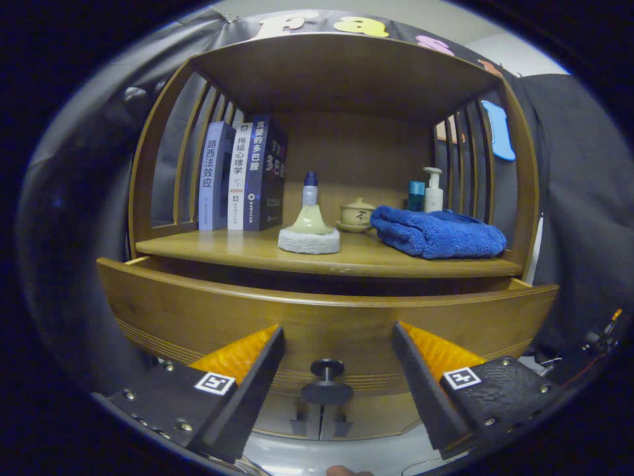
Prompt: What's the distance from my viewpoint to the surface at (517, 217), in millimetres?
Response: 204

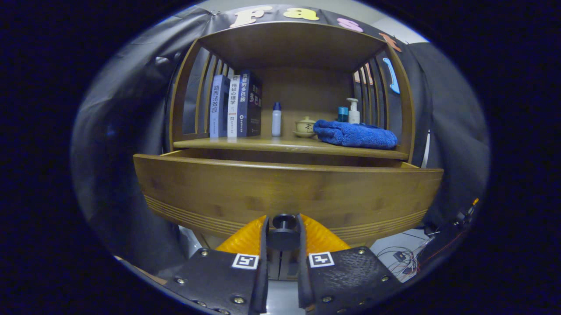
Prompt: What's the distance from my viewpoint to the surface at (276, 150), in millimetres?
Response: 240

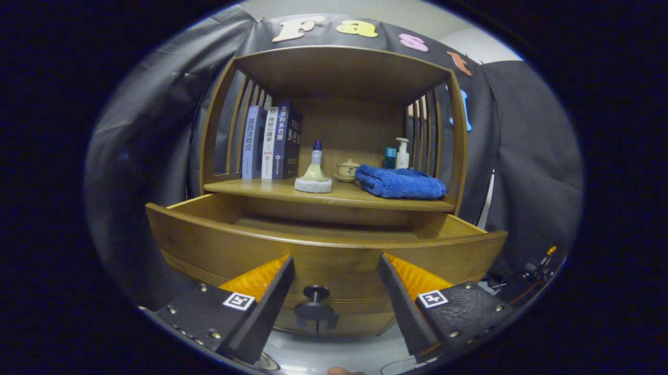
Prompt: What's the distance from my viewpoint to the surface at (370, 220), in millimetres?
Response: 474

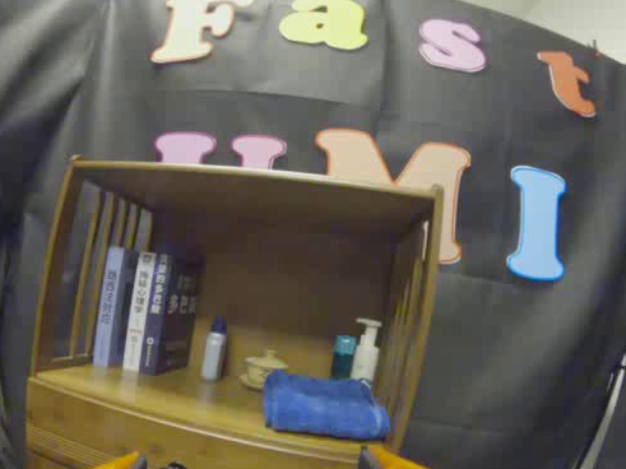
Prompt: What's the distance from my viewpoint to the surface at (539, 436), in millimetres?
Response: 805

